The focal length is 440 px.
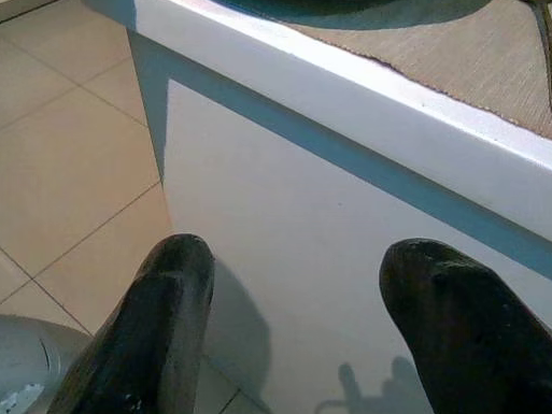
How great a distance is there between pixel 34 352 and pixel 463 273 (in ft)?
1.32

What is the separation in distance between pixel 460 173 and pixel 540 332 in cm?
15.0

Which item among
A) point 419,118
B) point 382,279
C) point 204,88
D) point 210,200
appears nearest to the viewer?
point 382,279

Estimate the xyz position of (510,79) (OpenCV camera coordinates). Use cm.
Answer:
(11.6, -6.3, 21.9)

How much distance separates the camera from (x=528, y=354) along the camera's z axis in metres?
0.06

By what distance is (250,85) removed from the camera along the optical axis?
0.851ft

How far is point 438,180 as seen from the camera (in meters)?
0.21

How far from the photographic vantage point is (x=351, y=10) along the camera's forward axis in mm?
257

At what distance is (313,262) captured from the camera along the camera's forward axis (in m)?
0.37

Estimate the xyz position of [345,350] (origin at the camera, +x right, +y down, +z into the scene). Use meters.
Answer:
(0.071, 0.146, 0.438)

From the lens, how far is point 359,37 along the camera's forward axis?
9.38 inches

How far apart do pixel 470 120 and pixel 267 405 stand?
737 mm

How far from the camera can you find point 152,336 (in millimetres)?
64

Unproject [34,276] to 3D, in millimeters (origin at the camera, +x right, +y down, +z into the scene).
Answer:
(-556, 161, 982)

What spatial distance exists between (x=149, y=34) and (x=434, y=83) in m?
0.19

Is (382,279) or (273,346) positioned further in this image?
(273,346)

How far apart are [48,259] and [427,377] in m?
1.08

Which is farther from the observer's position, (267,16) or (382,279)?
(267,16)

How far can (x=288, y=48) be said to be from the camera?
9.04 inches

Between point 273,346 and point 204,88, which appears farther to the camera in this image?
point 273,346

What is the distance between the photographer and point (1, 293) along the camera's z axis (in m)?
0.95

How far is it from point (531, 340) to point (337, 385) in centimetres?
48.9

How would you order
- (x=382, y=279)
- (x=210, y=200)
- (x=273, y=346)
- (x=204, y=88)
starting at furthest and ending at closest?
(x=273, y=346) → (x=210, y=200) → (x=204, y=88) → (x=382, y=279)
